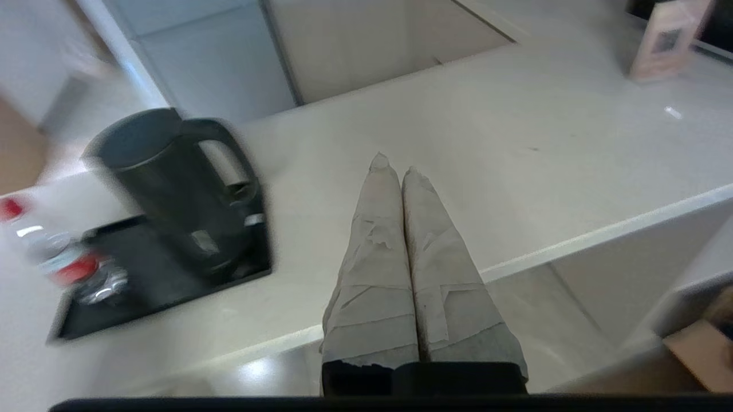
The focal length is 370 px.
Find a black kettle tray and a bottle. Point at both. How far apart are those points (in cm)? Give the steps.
Black kettle tray: pixel (166, 285), depth ≈ 58.9 cm
Bottle: pixel (77, 268), depth ≈ 55.9 cm
Difference in the image plane ≈ 12.5 cm
Depth difference = 58.9 - 55.9 = 3.0 cm
Total distance = √(difference in the image plane² + depth difference²) = √(12.5² + 3.0²) = 12.9 cm
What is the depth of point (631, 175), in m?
0.607
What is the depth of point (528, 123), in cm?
72.7
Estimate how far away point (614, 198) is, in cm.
58.2
